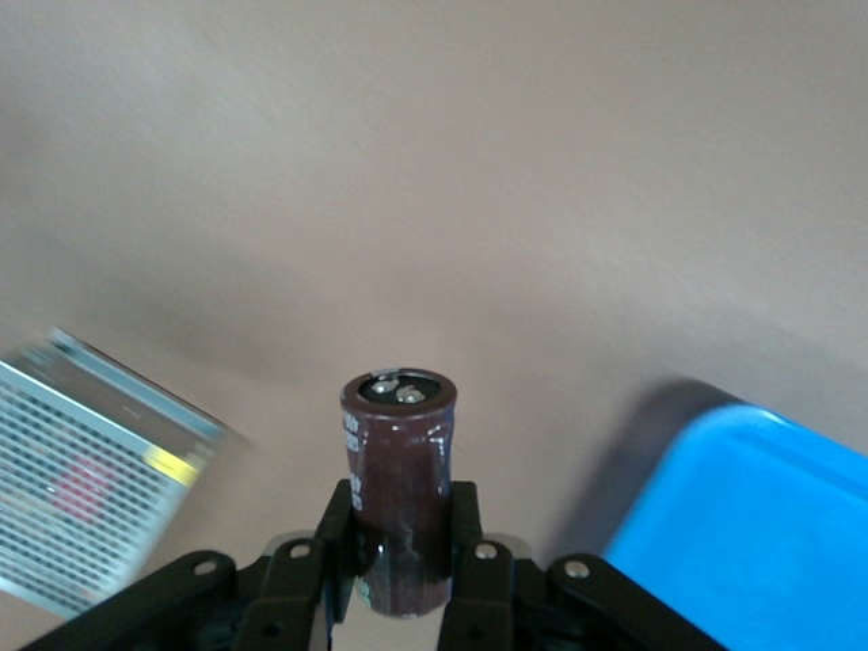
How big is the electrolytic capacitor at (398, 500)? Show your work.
Actual size: about 6.7 cm
Opposite edges: (398, 369), (398, 617)
Size in the image = 617 - 369 = 248 px
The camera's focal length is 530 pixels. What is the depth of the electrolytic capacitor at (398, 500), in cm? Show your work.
Distance from the camera = focal length * actual size / size in the image = 530 * 6.7 / 248 = 14.3 cm
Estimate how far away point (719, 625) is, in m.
0.323
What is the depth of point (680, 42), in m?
0.251
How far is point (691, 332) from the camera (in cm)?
28.5
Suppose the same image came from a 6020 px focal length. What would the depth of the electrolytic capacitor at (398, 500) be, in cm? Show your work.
Distance from the camera = focal length * actual size / size in the image = 6020 * 6.7 / 248 = 162.6 cm
